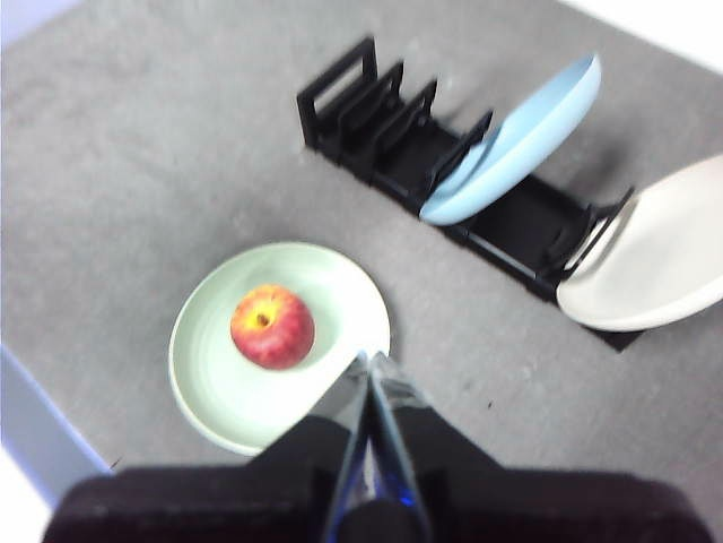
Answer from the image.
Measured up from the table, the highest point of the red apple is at 7.0 cm.
